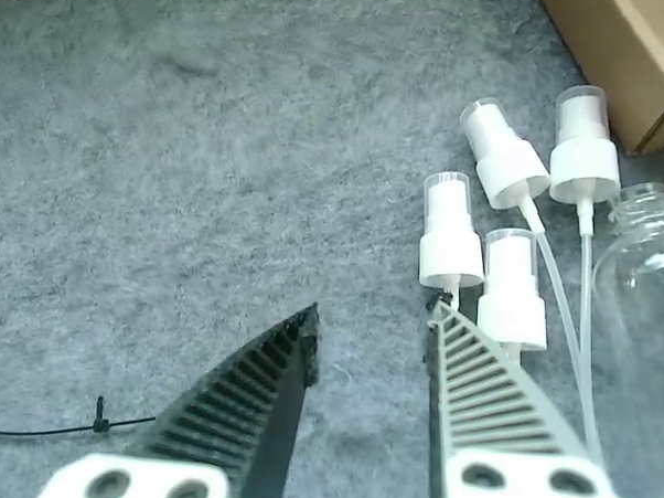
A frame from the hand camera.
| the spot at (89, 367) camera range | 21 cm |
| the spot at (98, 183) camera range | 24 cm |
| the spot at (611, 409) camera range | 17 cm |
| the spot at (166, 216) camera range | 23 cm |
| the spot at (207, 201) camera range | 22 cm |
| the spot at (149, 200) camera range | 23 cm |
